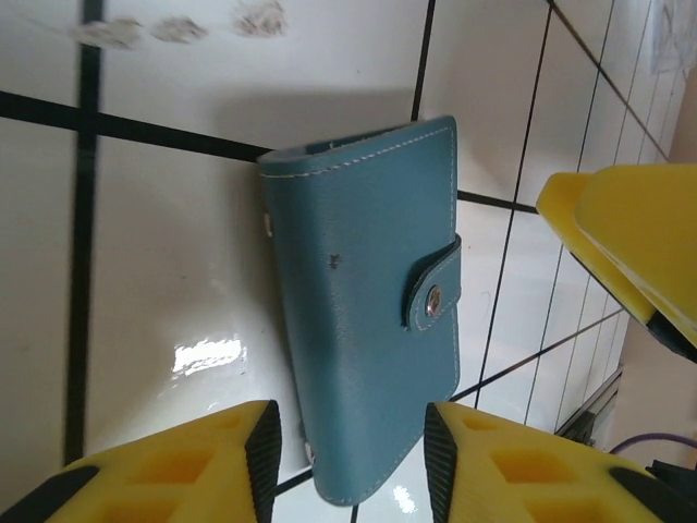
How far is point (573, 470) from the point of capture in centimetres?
6.3

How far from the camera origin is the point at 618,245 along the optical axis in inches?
3.64

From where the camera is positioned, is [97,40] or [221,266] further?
[221,266]

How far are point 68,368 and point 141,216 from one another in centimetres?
3.3

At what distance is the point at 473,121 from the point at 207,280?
12.9cm

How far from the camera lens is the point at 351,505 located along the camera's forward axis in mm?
132

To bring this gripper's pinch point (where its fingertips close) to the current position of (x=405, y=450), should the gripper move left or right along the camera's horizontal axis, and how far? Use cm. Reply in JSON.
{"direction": "right", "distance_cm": 1.9}

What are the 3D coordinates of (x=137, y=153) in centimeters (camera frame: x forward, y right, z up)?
(8.4, -4.1, 2.2)

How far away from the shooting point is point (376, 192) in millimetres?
107

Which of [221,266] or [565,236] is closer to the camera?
[221,266]

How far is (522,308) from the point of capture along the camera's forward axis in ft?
0.87

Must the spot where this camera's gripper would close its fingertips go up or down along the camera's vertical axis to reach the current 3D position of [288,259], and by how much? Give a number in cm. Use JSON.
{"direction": "up", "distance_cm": 3.5}

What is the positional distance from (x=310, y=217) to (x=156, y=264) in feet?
0.11

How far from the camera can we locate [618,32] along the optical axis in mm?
298

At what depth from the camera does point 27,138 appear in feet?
0.23

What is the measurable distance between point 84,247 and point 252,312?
4.3 cm

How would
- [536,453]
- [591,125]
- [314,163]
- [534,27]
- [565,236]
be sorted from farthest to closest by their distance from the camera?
[591,125] > [534,27] > [565,236] > [314,163] > [536,453]

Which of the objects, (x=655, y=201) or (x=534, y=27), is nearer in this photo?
(x=655, y=201)

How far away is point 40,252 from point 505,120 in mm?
188

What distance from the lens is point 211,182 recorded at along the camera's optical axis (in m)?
0.10

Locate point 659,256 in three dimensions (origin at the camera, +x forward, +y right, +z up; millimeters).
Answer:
(85, 63, 1)

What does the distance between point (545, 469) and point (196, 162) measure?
0.290 ft

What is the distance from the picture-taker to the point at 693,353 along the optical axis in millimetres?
155

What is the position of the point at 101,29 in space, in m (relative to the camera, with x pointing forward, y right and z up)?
(0.076, -0.043, 0.041)

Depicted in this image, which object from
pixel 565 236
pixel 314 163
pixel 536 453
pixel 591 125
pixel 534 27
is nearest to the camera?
pixel 536 453

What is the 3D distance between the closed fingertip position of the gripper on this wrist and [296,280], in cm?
3.4

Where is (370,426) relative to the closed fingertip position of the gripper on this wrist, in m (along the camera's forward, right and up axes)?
(0.032, 0.006, -0.013)
